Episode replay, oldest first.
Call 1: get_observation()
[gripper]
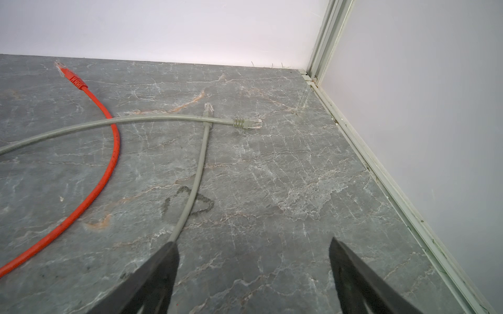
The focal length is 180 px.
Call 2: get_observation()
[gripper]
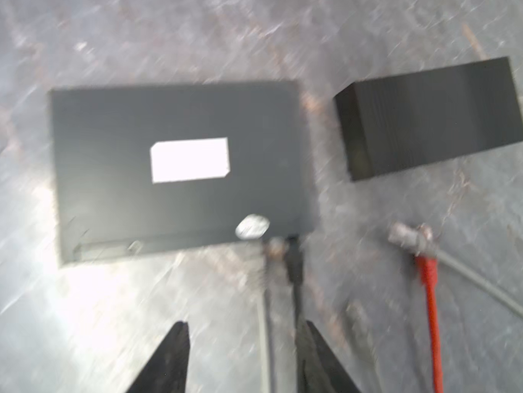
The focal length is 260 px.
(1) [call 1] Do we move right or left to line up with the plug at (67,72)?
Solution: left
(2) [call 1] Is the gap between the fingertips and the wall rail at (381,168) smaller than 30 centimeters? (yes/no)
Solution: yes
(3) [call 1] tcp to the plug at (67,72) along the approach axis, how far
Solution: 19.6 centimeters
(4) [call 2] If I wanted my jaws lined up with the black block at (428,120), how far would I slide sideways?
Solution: right by 14.0 centimeters
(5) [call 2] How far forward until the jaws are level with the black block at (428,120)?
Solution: 12.9 centimeters
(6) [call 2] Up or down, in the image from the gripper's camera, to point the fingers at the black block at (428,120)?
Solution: up
